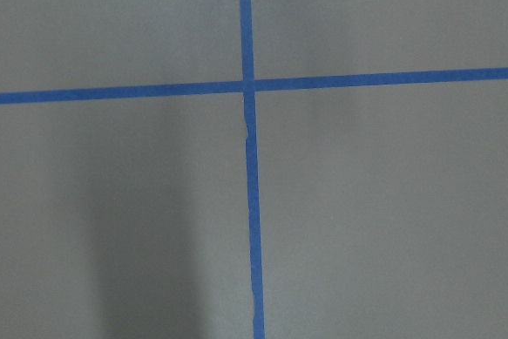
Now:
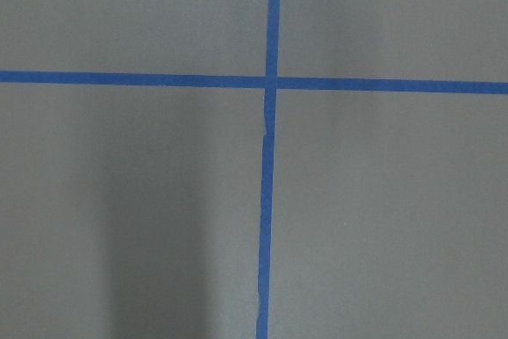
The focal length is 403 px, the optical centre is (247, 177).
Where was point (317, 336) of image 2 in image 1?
[314, 331]
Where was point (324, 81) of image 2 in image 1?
[300, 81]
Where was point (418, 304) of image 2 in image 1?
[409, 291]
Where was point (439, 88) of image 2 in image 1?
[412, 79]
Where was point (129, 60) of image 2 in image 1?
[108, 74]
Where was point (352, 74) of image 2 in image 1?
[327, 72]
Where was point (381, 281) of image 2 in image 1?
[371, 271]
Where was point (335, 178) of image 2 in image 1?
[319, 174]
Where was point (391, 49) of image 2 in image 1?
[363, 45]
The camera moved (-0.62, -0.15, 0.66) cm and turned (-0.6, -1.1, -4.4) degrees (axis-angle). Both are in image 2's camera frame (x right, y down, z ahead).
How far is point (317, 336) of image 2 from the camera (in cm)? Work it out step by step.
In image 1: (314, 331)
Lens distortion: small
Without the rotation = (314, 331) rotated by (0.6, 1.1, 4.4) degrees = (310, 332)
Shift in x = 310 - 317 = -7 px, too small to triangulate
Depth by eye ~ 35.7 cm
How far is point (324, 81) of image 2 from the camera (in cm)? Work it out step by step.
In image 1: (300, 81)
Lens distortion: small
Without the rotation = (300, 81) rotated by (0.6, 1.1, 4.4) degrees = (315, 81)
Shift in x = 315 - 324 = -9 px, too small to triangulate
Depth by eye ~ 34.4 cm
